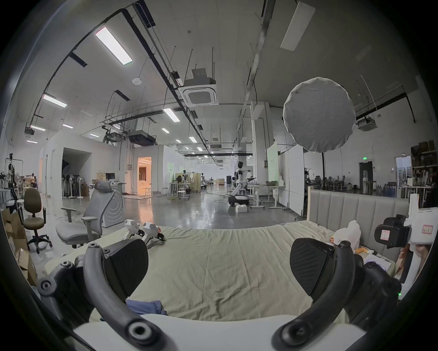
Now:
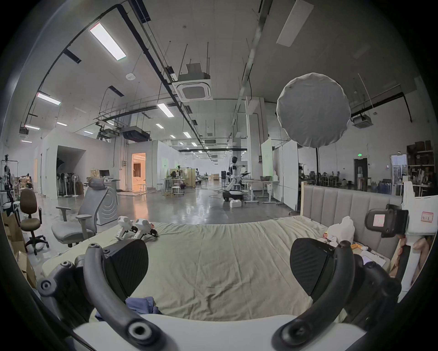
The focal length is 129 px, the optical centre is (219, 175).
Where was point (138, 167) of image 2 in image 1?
[144, 171]
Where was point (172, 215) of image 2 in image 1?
[177, 220]
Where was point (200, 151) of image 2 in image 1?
[205, 155]
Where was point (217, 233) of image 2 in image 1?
[224, 238]
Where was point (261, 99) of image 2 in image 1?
[266, 104]
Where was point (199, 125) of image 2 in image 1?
[205, 130]
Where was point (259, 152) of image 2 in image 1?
[264, 157]
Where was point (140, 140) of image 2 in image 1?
[146, 144]
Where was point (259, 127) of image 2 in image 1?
[265, 131]
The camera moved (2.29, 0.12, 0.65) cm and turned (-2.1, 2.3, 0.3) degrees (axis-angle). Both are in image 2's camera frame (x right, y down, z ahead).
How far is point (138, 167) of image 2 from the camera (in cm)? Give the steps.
In image 1: (144, 171)
Lens distortion: too large to triangulate
Depth by eye ≈ 668.5 cm
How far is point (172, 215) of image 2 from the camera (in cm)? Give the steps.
In image 1: (177, 220)
Lens distortion: small
With the camera's turn undone = (177, 220) rotated by (2.1, -2.3, -0.3) degrees = (172, 216)
Disparity in y = 216 - 215 = 1 px, too small to triangulate
Depth by eye ≈ 295.8 cm
